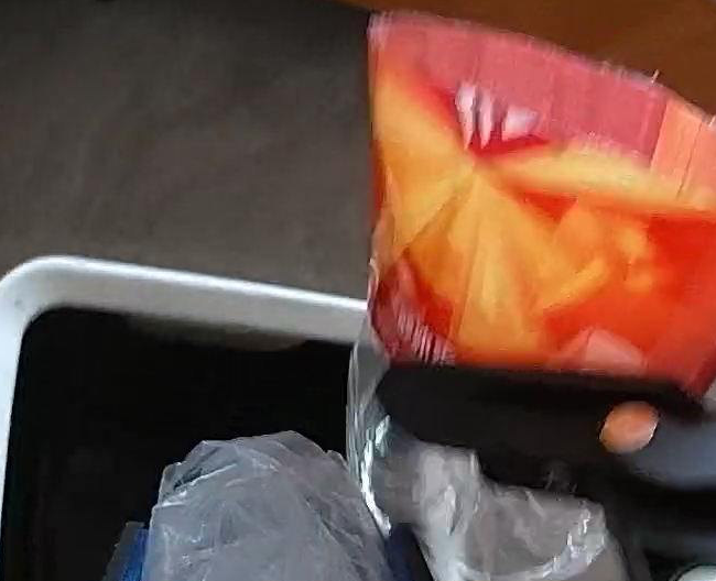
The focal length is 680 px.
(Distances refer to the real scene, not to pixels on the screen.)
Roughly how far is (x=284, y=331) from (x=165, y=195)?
0.355m

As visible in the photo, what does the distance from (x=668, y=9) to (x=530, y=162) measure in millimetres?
578

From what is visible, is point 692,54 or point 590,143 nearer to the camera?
point 590,143

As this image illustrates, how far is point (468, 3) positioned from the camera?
0.581m

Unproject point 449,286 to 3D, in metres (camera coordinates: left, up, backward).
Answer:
(-0.013, 0.001, -0.098)

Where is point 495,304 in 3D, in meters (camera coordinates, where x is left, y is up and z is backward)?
(-0.020, -0.002, -0.096)

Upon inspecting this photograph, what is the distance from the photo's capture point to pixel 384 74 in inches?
3.81

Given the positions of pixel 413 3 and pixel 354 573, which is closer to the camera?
pixel 354 573

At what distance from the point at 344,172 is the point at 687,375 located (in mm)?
603

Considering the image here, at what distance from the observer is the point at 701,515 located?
67 millimetres

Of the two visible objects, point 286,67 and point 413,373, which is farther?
point 286,67

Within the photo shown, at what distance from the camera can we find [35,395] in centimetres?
25.6

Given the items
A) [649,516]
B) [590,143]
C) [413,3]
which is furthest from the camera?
[413,3]

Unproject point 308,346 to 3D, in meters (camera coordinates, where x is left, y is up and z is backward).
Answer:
(0.022, -0.025, -0.301)

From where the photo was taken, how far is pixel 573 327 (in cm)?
9.4

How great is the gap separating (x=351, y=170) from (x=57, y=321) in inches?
18.41

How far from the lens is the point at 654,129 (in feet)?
0.310

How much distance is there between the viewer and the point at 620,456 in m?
0.077

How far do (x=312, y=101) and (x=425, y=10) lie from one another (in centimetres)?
16.1

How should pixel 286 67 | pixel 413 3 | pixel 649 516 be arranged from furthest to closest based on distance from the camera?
pixel 286 67 → pixel 413 3 → pixel 649 516

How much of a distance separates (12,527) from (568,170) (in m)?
0.231

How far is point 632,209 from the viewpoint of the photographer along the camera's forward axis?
8.6 centimetres

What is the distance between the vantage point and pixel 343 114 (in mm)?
705
